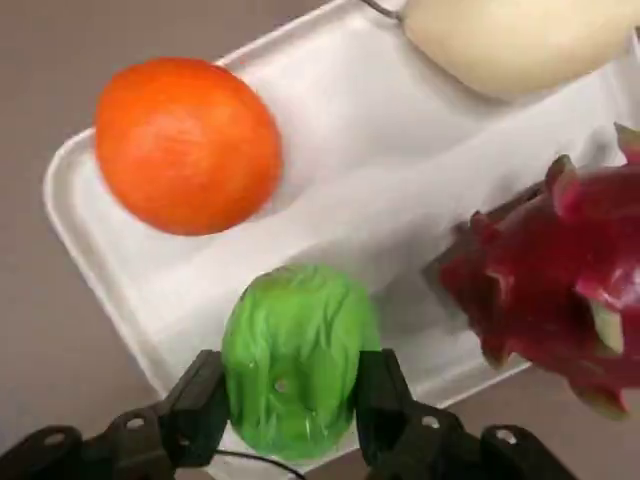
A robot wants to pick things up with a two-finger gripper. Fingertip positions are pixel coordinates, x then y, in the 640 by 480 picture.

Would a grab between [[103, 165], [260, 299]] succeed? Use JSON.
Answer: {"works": false, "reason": "slips"}

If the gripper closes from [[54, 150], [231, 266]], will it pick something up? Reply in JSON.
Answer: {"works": false, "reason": "slips"}

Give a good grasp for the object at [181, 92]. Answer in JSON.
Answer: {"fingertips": [[176, 255], [227, 46]]}

